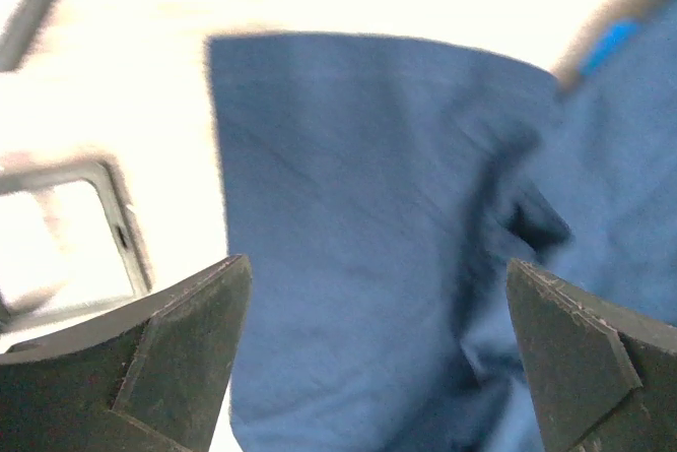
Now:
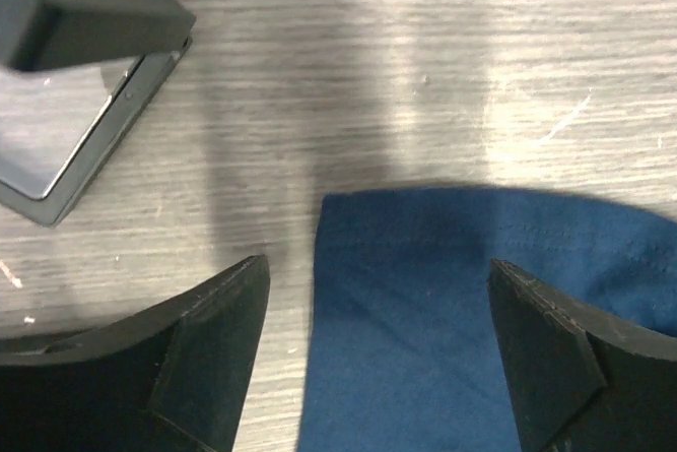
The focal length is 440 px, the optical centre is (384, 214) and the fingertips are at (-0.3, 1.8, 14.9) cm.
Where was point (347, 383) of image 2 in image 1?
[258, 211]
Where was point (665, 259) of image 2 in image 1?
[488, 80]
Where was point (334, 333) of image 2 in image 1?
[239, 164]
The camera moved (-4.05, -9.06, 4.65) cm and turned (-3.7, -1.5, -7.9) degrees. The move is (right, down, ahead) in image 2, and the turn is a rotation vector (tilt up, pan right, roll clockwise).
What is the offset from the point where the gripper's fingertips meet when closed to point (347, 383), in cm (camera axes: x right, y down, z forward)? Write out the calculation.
In image 1: (258, 211)
Lens distortion: small
Without the rotation = (258, 211) rotated by (3.7, 1.5, 7.9) degrees = (273, 166)
Disparity in y = 166 - 383 = -217 px
Pixels from centre = 166 - 214 = -48 px
Depth = (focal length * move down - pixels from centre * move ahead) / disparity = (440 * (-9.06) - (-48) * 4.65) / (-217) = (-3986.4 - (-223.2)) / (-217) = -3763.2 / (-217) = 17.3 cm
Right of the camera = (x - centre x) * depth / focal length = (347 - 384) * 17.3 / 440 = -1.5 cm
Down from the camera = (y - centre y) * depth / focal length = (383 - 214) * 17.3 / 440 = 6.6 cm
Offset = (right, down, depth) - fingertips = (-1.5, 6.6, 17.3) - (-0.3, 1.8, 14.9) = (-1.2, 4.8, 2.4) cm
Between the fingers? no
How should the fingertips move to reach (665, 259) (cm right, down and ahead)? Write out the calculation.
In image 1: (488, 80)
Lens distortion: small
Without the rotation = (488, 80) rotated by (3.7, 1.5, 7.9) degrees = (523, 64)
Disparity in y = 64 - 259 = -195 px
Pixels from centre = 64 - 214 = -150 px
Depth = (focal length * move down - pixels from centre * move ahead) / disparity = (440 * (-9.06) - (-150) * 4.65) / (-195) = (-3986.4 - (-697.5)) / (-195) = -3288.9 / (-195) = 16.9 cm
Right of the camera = (x - centre x) * depth / focal length = (665 - 384) * 16.9 / 440 = 10.8 cm
Down from the camera = (y - centre y) * depth / focal length = (259 - 214) * 16.9 / 440 = 1.7 cm
Offset = (right, down, depth) - fingertips = (10.8, 1.7, 16.9) - (-0.3, 1.8, 14.9) = (11.1, -0.1, 2.0) cm
Between the fingers? no
